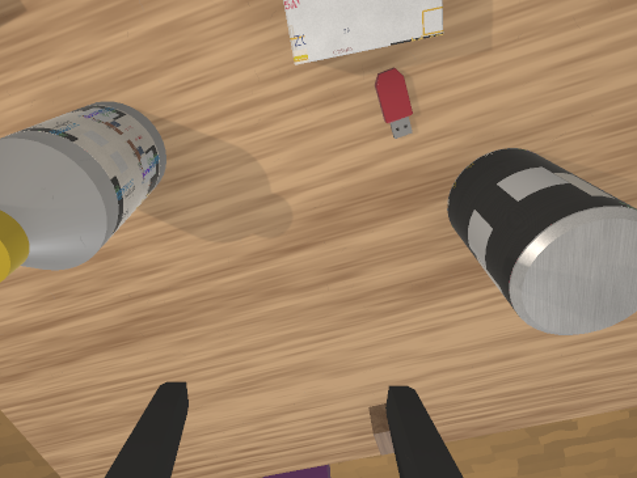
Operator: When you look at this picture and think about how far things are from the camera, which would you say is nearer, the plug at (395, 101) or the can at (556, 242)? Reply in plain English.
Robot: The can is the nearer one.
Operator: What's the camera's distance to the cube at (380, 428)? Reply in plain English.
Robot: Its depth is about 14.9 inches.
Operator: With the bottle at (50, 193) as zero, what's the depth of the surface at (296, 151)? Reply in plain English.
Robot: 4.4 inches, approximately.
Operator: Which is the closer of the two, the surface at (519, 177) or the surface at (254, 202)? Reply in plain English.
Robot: The closer one is the surface at (519, 177).
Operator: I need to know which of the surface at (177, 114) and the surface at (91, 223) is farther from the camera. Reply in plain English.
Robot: Probably the surface at (177, 114).
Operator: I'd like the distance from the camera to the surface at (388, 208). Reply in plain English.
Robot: I'd estimate 12.2 inches.
